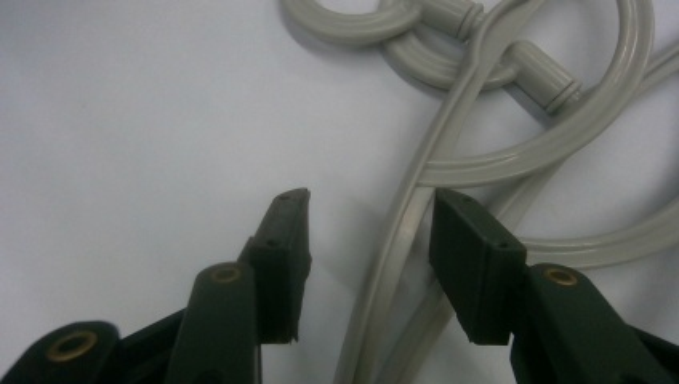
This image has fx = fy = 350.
Q: Which of the point at (420, 287) or the point at (96, 66) is the shorter distance from the camera?
A: The point at (420, 287).
Q: how far is it the point at (420, 287) to the point at (429, 79)
[millimetres]
A: 73 mm.
Q: Who's closer to the camera, the point at (447, 165) or the point at (31, 68)?
A: The point at (447, 165).
Q: Quick one: the point at (429, 79) or the point at (478, 228), which is farther out from the camera?
A: The point at (429, 79).
Q: Find the depth of the point at (577, 103). [millimetres]
A: 99 mm.
Q: How far do you reckon the point at (31, 68) is from the point at (96, 66)? [millimetres]
A: 27 mm.
